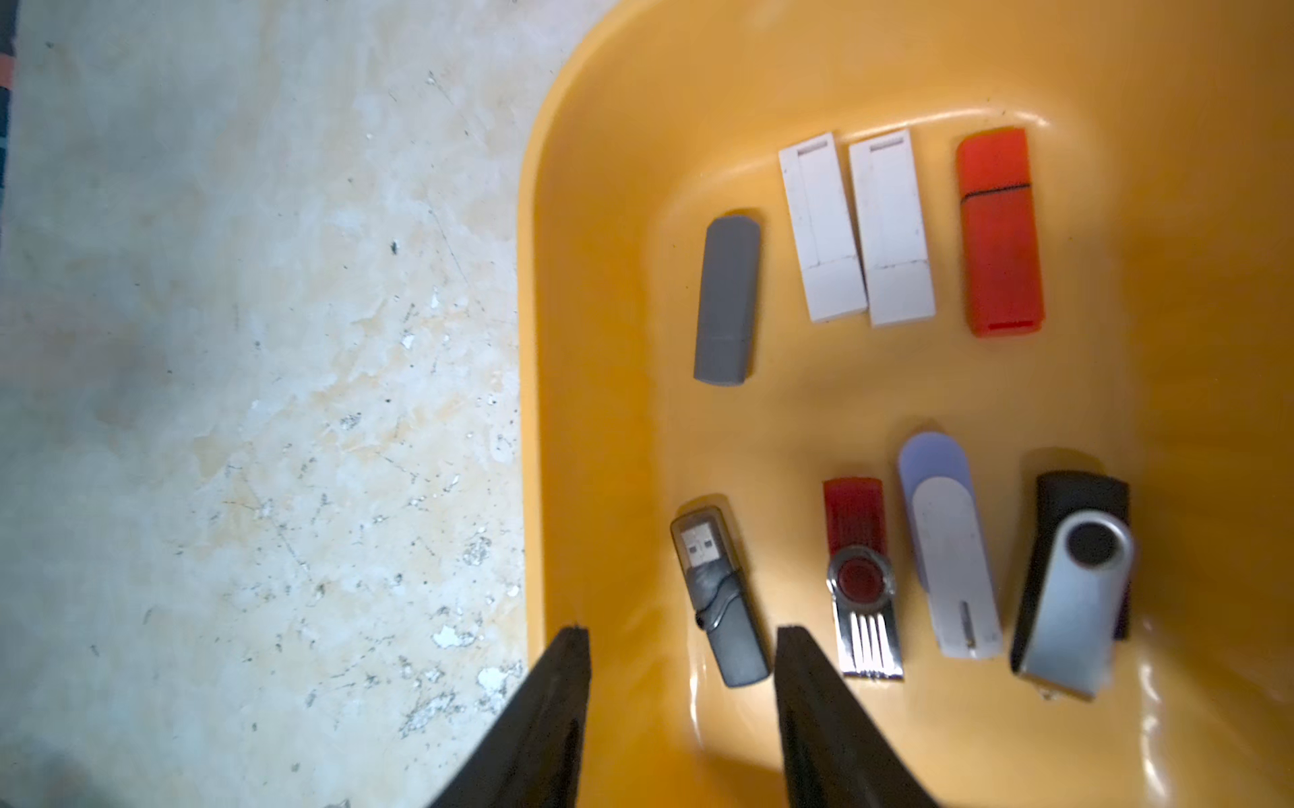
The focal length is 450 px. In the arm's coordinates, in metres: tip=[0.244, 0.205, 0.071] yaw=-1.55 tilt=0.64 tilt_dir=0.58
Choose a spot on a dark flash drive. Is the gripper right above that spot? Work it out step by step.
Dark flash drive: pixel (721, 594)
Spot straight below the gripper: (731, 571)
Offset right in the image ≈ -0.003 m
Offset up in the image ≈ -0.007 m
Image right, in the arm's axes = (cos(yaw), sin(yaw)) = (cos(-1.55), sin(-1.55)) = (0.021, -1.000)
Image up, in the arm's axes = (-sin(yaw), cos(yaw)) = (1.000, 0.021)
Move = offset right * image right + offset up * image up = -0.003 * (0.021, -1.000) + (-0.007) * (1.000, 0.021) = (-0.007, 0.003) m
New position = tip + move = (0.244, 0.205) + (-0.007, 0.003) = (0.237, 0.208) m
Length of the move = sqrt((-0.007)^2 + 0.003^2) = 0.008 m
Lined up (within 0.02 m)? 0.008 < 0.02, so yes
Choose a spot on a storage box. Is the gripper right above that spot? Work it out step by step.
Storage box: pixel (552, 350)
Spot straight below the gripper: (731, 571)
Offset right in the image ≈ -0.037 m
Offset up in the image ≈ 0.063 m
Image right, in the arm's axes = (cos(yaw), sin(yaw)) = (cos(-1.55), sin(-1.55)) = (0.021, -1.000)
Image up, in the arm's axes = (-sin(yaw), cos(yaw)) = (1.000, 0.021)
Move = offset right * image right + offset up * image up = -0.037 * (0.021, -1.000) + 0.063 * (1.000, 0.021) = (0.062, 0.038) m
New position = tip + move = (0.244, 0.205) + (0.062, 0.038) = (0.306, 0.243) m
Length of the move = sqrt(0.062^2 + 0.038^2) = 0.073 m
Lined up (within 0.02 m)? 0.073 >= 0.02, so no
